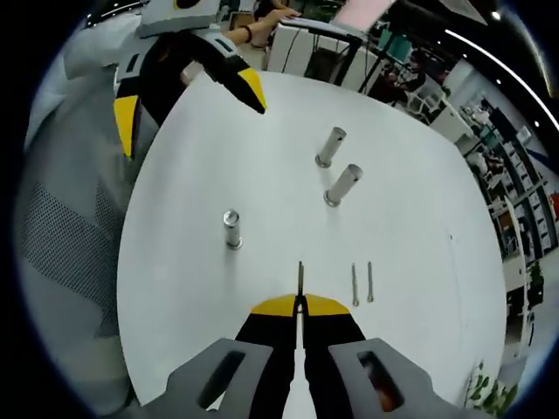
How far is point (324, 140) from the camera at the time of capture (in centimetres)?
30.6

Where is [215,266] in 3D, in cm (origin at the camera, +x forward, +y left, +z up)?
(17.6, 7.9, -5.6)

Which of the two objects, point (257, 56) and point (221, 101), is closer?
point (221, 101)

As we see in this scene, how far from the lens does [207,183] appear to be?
21.5 cm

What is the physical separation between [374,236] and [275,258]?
0.143m

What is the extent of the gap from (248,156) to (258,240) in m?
0.123

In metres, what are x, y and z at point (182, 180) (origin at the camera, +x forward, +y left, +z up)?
(0.208, 0.140, 0.043)

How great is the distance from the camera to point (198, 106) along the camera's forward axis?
0.278m

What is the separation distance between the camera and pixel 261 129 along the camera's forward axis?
28.1cm

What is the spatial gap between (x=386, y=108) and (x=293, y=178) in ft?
1.611

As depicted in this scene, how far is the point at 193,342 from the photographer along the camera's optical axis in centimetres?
13.3

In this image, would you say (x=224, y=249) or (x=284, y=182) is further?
(x=284, y=182)

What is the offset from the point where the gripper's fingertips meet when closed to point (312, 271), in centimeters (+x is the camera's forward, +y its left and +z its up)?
(7.4, -2.0, -0.4)

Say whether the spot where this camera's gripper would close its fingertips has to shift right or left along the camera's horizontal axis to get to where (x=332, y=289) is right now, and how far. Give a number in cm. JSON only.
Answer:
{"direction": "right", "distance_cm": 4.3}

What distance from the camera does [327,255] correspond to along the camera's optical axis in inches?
8.40

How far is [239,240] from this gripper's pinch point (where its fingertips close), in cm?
9.1

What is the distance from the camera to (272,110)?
12.32 inches

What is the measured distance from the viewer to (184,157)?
0.223 m

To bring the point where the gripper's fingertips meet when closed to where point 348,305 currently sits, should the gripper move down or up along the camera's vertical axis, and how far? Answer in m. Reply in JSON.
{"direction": "down", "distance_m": 0.047}

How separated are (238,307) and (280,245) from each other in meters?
0.083

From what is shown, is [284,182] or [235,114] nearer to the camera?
[284,182]

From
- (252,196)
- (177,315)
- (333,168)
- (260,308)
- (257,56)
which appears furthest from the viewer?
(257,56)

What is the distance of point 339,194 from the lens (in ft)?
0.741

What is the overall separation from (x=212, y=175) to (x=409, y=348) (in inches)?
14.77

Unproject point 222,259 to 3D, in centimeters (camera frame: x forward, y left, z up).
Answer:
(18.1, 7.2, -4.9)

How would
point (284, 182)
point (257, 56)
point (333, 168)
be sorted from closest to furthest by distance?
point (284, 182) → point (333, 168) → point (257, 56)

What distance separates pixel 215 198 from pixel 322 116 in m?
0.276
